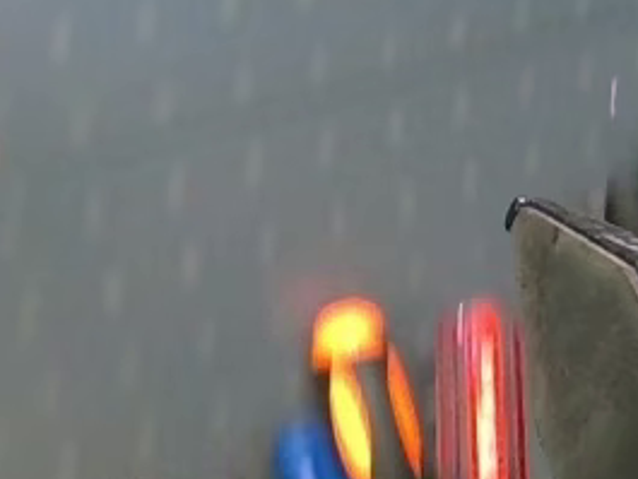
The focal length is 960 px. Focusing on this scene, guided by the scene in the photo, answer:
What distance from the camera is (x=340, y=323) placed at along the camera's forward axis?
0.988 feet

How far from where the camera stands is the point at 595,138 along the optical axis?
0.33 metres

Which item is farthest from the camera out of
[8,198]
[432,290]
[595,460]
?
[432,290]

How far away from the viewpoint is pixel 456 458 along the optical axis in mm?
278

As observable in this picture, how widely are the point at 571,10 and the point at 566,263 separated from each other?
215 millimetres

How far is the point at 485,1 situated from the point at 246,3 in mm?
78

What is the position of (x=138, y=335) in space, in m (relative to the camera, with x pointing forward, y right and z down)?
(0.275, -0.053, 0.028)

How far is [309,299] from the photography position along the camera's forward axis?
296mm

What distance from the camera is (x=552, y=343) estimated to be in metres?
0.12

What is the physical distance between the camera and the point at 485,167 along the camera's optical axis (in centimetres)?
31.1

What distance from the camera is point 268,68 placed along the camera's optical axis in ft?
0.89

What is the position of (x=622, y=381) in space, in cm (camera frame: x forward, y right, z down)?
(10.3, 3.0, 1.4)

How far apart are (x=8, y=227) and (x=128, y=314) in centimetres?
4.3

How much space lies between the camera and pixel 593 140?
325mm

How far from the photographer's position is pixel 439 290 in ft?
1.03

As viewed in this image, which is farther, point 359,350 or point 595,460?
point 359,350

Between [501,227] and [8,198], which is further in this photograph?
[501,227]

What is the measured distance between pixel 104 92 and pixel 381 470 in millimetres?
133

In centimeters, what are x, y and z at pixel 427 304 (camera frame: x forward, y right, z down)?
(31.5, 3.4, 2.0)

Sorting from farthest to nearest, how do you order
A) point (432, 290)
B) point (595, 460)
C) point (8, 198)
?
point (432, 290) > point (8, 198) > point (595, 460)

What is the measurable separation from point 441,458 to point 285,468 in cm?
4.7
